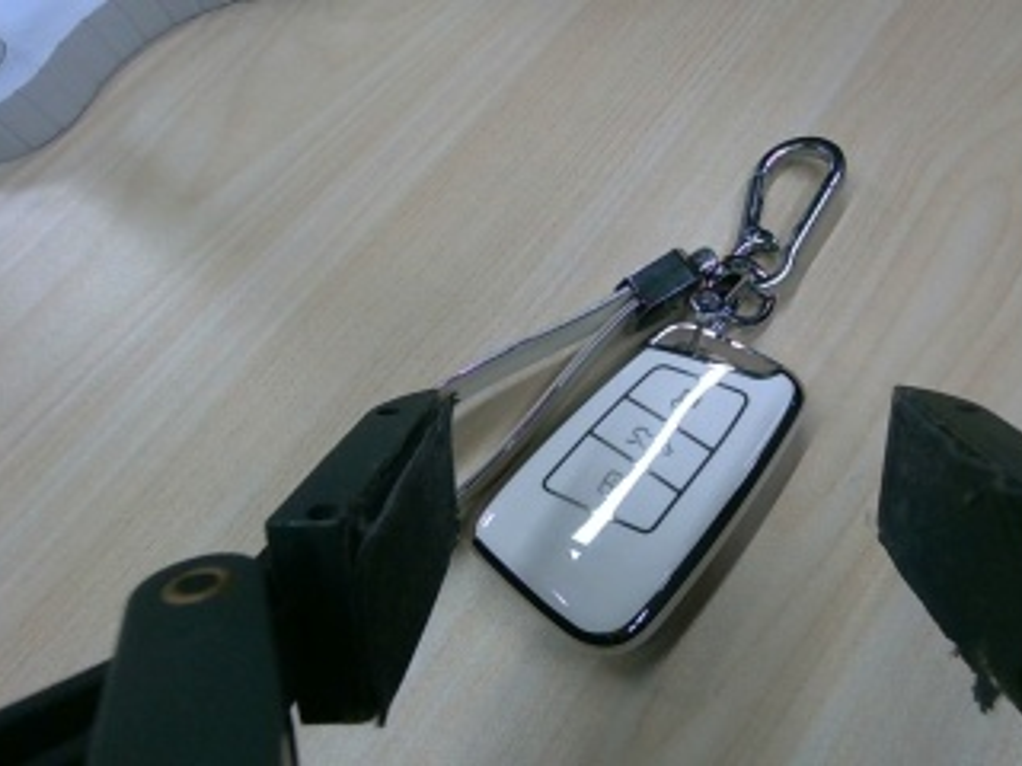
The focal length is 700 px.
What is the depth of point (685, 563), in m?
0.123
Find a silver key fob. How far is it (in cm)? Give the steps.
Position in the image: (608, 518)
Edges: (537, 606), (755, 351)
Span in pixels = √((755 − 537)² + (606 − 351)²) = 335 px
Physical span ≈ 6.5 cm
Distance from the camera = focal length × physical span ÷ span in pixels = 700 × 6.5 ÷ 335 = 13.6 cm
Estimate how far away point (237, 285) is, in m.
0.178
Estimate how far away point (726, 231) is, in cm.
17.0
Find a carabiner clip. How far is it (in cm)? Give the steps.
Position in the image: (812, 148)
Edges: (747, 197), (818, 225)
Span in pixels = √((818 − 747)² + (225 − 197)²) = 76 px
Physical span ≈ 1.9 cm
Distance from the camera = focal length × physical span ÷ span in pixels = 700 × 1.9 ÷ 76 = 17.5 cm
